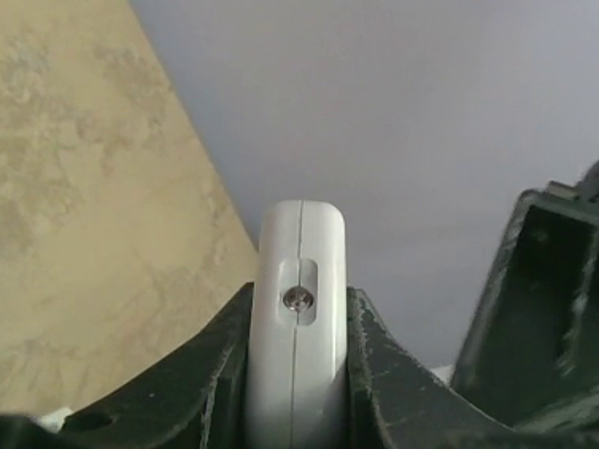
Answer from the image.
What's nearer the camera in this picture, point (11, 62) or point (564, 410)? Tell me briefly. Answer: Of point (11, 62) and point (564, 410), nearest the camera position is point (564, 410).
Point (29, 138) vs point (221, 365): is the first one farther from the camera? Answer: Yes
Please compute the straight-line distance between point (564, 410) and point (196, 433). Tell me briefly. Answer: The Euclidean distance from point (564, 410) to point (196, 433) measures 9.8 centimetres.
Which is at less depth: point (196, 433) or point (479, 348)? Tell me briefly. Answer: In the depth comparison of point (196, 433) and point (479, 348), the closer one is point (196, 433).
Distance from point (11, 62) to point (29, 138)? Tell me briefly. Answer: The distance from point (29, 138) to point (11, 62) is 6.7 centimetres.
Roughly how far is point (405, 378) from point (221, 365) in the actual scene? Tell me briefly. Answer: The 3D distance between point (405, 378) and point (221, 365) comes to 2.8 centimetres.
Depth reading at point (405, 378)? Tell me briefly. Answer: Measured from the camera, point (405, 378) is 8.9 centimetres away.
